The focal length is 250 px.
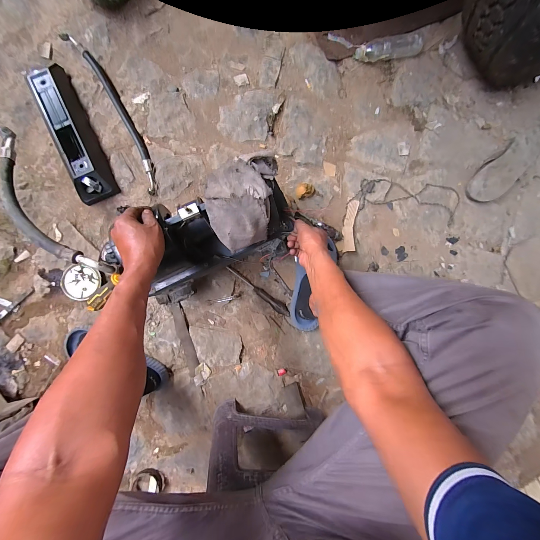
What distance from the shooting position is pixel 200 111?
743mm

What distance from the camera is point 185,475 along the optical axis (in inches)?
28.16

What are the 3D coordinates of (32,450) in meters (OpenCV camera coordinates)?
(-0.204, 0.155, 0.212)

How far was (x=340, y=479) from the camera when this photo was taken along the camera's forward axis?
1.100ft

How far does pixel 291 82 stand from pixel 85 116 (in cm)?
61.9

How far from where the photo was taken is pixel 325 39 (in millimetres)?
759

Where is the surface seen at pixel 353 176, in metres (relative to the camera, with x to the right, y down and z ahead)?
(0.258, -0.288, 0.761)

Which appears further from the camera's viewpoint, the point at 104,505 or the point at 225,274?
the point at 225,274

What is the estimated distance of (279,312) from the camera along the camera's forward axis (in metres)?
0.733

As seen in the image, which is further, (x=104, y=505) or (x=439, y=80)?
(x=439, y=80)

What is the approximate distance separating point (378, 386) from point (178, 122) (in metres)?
0.827

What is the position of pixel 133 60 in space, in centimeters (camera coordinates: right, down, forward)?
(-40.5, -62.4, 73.4)

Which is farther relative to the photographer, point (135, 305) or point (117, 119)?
point (117, 119)

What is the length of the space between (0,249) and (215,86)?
2.546ft

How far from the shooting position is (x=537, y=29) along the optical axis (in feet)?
1.564

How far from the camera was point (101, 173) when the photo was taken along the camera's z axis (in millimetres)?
701

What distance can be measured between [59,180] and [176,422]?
0.781m

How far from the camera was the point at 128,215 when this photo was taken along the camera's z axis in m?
0.390

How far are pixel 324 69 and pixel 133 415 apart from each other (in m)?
0.956

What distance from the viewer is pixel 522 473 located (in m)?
0.777

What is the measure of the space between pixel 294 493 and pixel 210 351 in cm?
43.7

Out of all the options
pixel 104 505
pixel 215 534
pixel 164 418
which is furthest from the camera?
pixel 164 418

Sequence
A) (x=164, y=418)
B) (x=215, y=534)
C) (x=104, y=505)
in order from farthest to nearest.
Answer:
1. (x=164, y=418)
2. (x=215, y=534)
3. (x=104, y=505)
